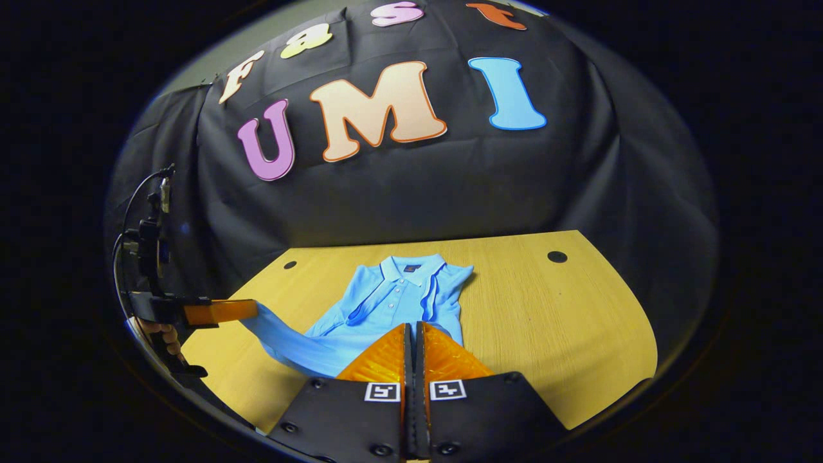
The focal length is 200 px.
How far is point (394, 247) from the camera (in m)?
0.633
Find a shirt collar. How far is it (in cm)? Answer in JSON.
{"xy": [429, 262], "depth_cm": 50.8}
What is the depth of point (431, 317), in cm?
33.1
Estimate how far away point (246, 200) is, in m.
0.527
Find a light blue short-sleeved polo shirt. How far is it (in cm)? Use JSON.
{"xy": [401, 291], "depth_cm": 42.5}
